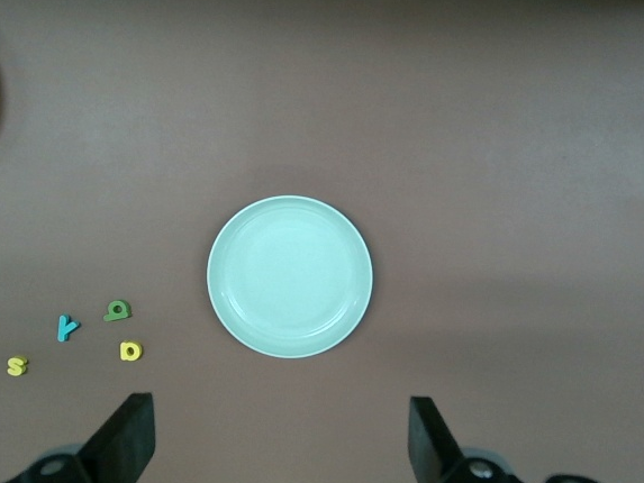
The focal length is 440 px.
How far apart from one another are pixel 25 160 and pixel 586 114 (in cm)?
68.5

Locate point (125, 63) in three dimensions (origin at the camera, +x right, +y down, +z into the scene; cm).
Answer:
(-23.6, -21.4, 51.6)

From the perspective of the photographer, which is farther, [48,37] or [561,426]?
[561,426]

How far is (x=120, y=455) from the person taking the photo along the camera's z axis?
0.121 metres

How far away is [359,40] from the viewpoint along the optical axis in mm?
513

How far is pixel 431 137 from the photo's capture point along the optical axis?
52.5 cm

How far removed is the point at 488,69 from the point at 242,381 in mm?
491

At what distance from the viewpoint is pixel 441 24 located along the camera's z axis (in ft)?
1.676

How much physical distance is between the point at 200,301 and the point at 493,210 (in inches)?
15.06

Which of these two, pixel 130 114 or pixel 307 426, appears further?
pixel 307 426

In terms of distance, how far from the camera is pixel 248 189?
1.749ft

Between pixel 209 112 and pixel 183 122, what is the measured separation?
34 millimetres

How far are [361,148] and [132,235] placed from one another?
304mm

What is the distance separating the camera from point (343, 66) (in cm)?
51.6

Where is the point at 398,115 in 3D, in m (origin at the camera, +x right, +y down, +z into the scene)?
(0.091, -0.151, 0.523)

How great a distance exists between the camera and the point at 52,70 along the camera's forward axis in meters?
0.517

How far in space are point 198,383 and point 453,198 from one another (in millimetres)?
402

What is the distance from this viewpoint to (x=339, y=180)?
532mm

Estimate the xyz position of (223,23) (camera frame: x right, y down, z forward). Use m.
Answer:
(-0.117, -0.258, 0.511)

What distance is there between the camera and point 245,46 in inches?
20.23
